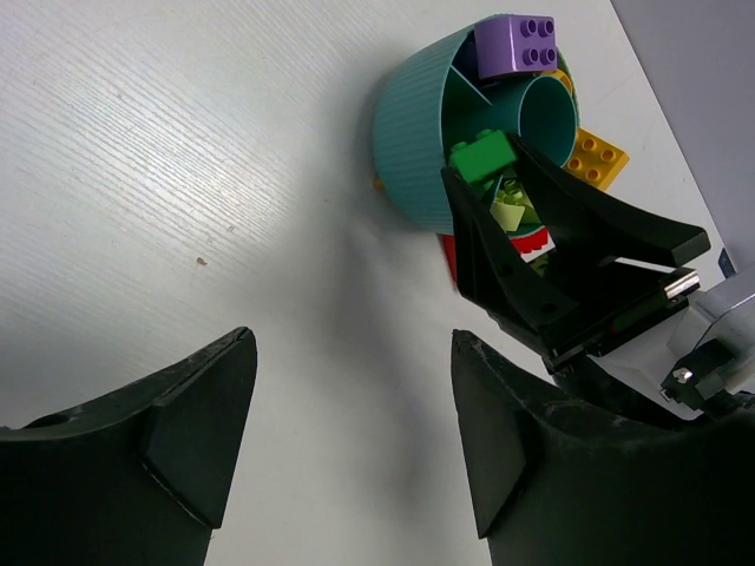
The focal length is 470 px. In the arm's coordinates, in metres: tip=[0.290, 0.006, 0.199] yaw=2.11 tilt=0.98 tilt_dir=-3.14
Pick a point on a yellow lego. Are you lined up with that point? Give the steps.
Yellow lego: at (596, 162)
Spot straight below the gripper: (189, 291)
Offset right in the image ≈ 0.249 m
Offset up in the image ≈ 0.090 m
Image right, in the arm's axes = (cos(yaw), sin(yaw)) = (cos(2.11), sin(2.11)) = (-0.513, 0.858)
Image up, in the arm's axes = (-sin(yaw), cos(yaw)) = (-0.858, -0.513)
Move = offset right × image right + offset up × image up = 0.249 × (-0.513, 0.858) + 0.090 × (-0.858, -0.513) = (-0.205, 0.167) m
New position = tip + move = (0.290, 0.006) + (-0.205, 0.167) = (0.085, 0.173) m
Length of the move = √((-0.205)² + 0.167²) = 0.264 m
Lined up (within 0.02 m)? 0.264 ≥ 0.02, so no
